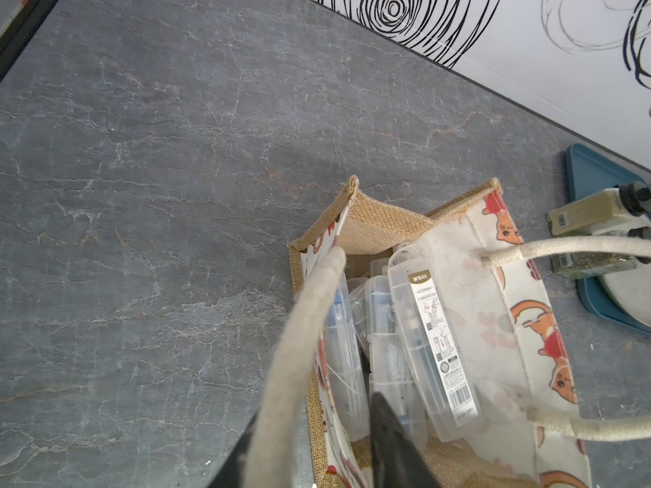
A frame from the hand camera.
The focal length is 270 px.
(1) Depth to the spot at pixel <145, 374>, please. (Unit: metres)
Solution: 0.231 metres
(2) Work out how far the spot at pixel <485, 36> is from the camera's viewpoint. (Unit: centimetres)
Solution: 45.9 centimetres
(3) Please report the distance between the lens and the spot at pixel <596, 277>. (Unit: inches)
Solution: 17.2 inches
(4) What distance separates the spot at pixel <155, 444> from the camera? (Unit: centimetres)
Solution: 22.1 centimetres
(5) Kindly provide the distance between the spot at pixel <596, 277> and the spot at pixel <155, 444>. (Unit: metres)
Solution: 0.621 metres
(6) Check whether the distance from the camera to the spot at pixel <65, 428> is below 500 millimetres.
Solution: yep
